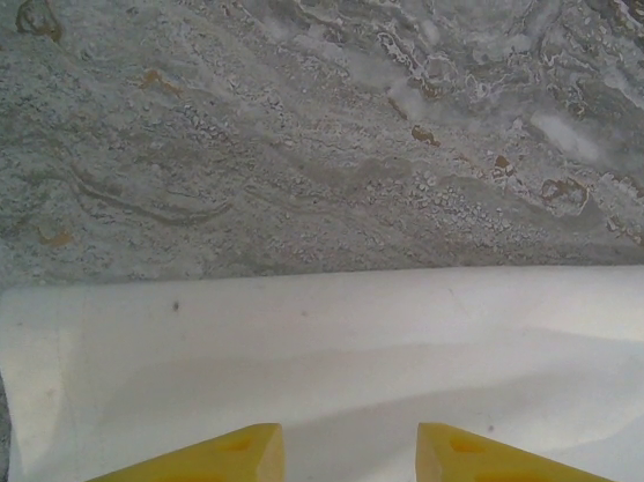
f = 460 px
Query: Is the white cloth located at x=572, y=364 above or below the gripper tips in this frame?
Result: In the frame, the white cloth located at x=572, y=364 is above the gripper tips.
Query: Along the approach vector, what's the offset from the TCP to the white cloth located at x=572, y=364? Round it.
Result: 7 cm more.
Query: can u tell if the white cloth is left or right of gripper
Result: The answer is right.
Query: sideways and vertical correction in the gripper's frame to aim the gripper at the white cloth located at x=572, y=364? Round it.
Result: You'd move 8 cm right and 3 cm down.
